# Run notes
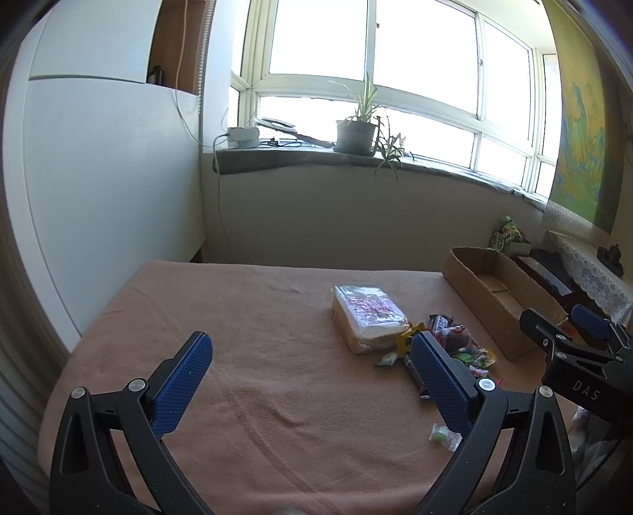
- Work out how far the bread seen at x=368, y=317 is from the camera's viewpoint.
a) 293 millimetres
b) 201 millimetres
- a
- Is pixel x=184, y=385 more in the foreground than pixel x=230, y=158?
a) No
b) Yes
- b
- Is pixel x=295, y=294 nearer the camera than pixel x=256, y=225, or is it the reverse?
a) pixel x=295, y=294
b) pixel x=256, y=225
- a
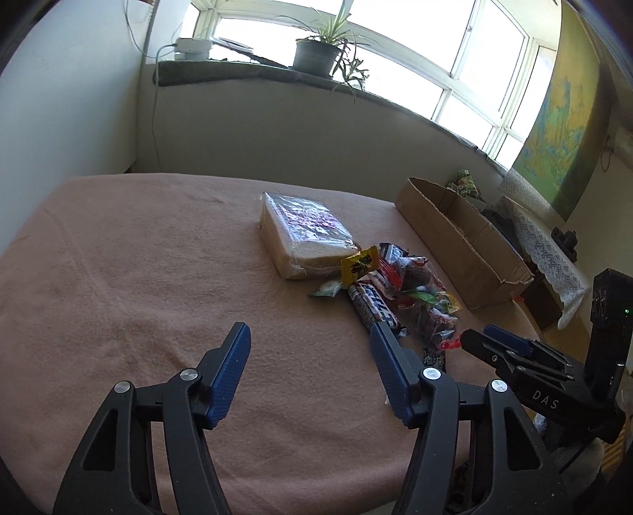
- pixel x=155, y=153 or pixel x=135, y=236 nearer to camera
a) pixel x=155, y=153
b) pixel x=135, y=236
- b
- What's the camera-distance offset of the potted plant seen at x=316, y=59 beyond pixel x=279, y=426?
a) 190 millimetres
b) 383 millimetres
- b
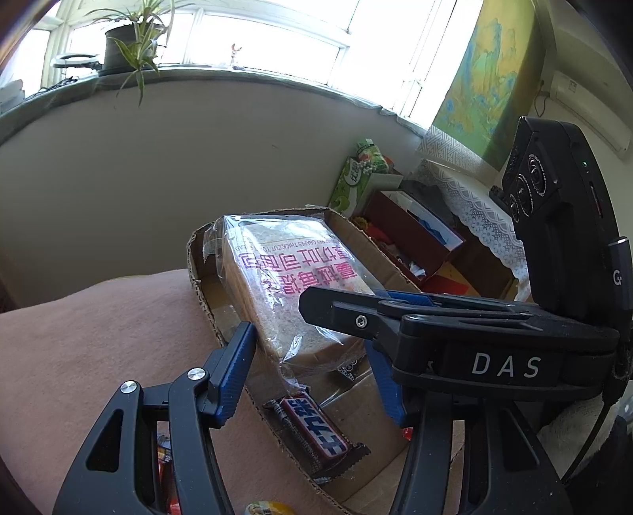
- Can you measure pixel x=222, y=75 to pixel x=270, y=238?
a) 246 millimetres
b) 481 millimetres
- b
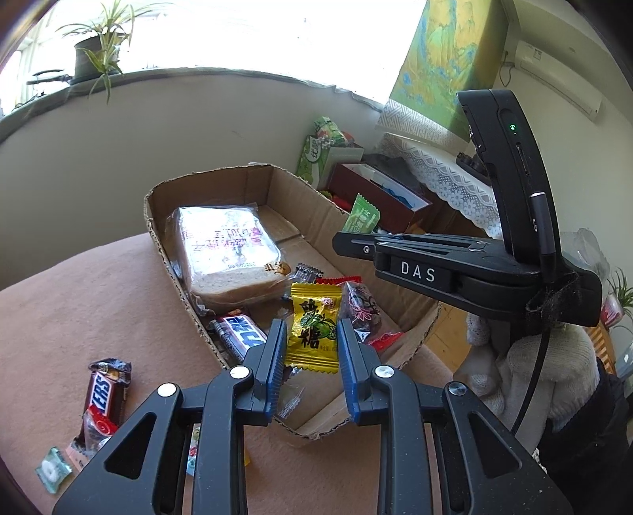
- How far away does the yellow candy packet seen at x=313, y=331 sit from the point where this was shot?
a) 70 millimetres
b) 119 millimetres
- b
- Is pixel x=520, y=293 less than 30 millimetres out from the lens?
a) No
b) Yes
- a
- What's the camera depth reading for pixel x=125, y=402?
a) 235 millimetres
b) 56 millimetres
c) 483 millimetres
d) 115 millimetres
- d
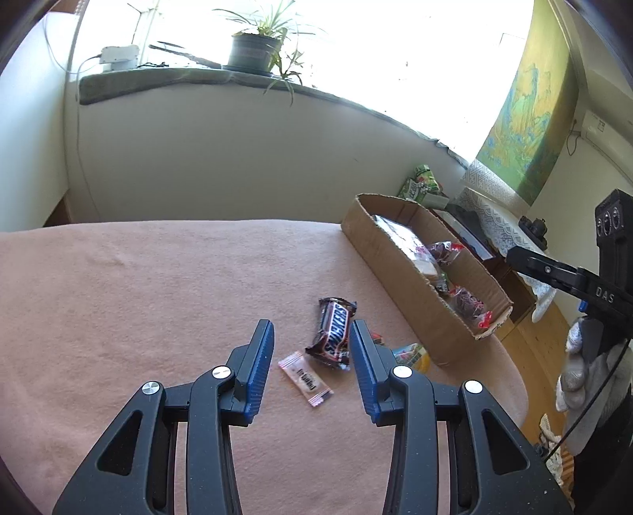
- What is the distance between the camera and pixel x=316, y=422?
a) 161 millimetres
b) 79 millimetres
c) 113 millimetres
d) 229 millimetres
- a
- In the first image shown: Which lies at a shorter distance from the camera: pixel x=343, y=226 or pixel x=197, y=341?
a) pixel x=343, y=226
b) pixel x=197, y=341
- b
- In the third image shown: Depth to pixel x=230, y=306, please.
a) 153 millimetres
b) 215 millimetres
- b
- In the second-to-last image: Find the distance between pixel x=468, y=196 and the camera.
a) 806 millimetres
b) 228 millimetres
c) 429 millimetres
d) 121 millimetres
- a
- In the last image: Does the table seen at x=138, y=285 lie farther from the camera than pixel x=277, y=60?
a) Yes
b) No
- b
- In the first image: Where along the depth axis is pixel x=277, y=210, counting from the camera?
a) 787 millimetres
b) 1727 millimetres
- a
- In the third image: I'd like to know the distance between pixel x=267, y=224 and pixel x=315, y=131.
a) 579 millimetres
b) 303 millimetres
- a
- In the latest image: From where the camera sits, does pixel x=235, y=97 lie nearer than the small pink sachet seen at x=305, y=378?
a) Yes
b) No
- b
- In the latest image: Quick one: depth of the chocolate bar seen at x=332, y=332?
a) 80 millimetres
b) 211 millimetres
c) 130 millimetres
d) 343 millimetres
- b
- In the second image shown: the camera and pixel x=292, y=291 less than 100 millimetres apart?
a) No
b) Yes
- a
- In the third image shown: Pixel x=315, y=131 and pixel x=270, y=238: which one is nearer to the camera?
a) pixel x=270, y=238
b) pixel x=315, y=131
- a
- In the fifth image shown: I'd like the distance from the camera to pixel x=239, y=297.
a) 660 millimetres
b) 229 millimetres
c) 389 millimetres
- b
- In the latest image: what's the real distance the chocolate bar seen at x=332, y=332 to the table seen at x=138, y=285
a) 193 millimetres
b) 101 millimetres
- a
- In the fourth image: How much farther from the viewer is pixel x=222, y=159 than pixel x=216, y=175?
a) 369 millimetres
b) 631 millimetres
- a
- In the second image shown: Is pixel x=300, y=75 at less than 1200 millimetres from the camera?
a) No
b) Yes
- b
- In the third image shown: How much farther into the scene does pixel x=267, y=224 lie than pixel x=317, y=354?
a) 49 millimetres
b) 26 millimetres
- a
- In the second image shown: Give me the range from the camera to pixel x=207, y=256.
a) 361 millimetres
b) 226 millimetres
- b
